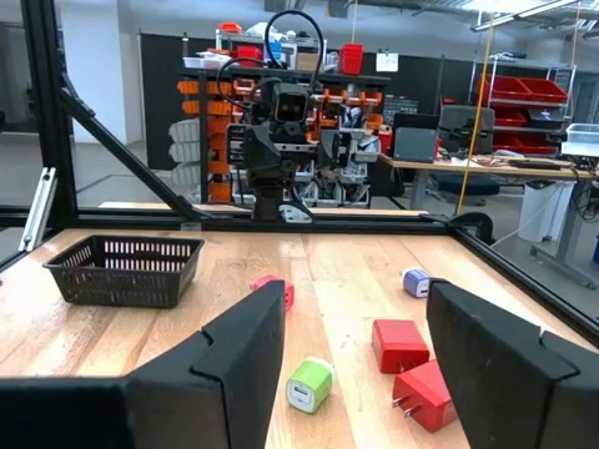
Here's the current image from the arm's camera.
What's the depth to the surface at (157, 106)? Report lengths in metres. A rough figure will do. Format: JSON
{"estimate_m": 4.7}
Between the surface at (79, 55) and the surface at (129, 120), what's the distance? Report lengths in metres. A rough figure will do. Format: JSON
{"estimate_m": 0.9}
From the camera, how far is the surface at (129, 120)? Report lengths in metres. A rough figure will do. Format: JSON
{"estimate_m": 5.1}
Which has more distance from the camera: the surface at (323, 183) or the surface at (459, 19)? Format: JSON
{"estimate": "surface at (459, 19)"}
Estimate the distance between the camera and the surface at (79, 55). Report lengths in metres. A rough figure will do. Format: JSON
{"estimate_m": 4.9}
